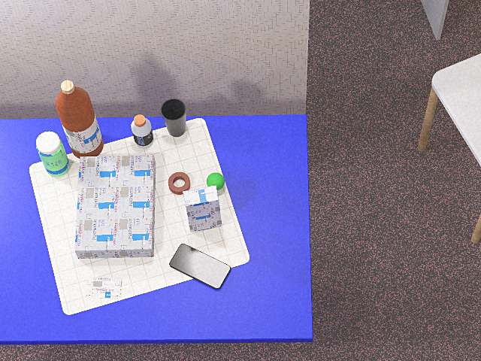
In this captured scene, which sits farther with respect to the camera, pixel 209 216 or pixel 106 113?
pixel 106 113

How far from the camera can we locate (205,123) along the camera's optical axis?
9.850 feet

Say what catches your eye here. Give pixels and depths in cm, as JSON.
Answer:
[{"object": "cup", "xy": [174, 116], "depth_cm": 298.3}, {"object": "phone", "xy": [200, 266], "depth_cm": 281.3}]

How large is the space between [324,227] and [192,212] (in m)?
1.091

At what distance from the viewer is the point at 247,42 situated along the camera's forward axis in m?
3.134

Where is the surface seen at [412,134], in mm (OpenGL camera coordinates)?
(602, 162, -3913)

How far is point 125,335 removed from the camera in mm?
2749

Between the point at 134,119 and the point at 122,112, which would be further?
the point at 122,112

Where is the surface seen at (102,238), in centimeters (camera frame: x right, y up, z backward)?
(-34.7, -14.6, -280.5)

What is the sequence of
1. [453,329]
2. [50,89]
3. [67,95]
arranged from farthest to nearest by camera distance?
1. [453,329]
2. [50,89]
3. [67,95]

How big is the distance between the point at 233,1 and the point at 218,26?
127 millimetres

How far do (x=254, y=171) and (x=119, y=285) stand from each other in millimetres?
466

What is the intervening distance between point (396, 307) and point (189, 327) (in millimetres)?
1088

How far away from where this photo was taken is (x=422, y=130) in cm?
376.6

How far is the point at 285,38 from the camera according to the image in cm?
311.7

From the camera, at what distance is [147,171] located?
2.885 m

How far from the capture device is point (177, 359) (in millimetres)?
3584

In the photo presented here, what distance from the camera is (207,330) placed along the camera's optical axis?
274.8cm
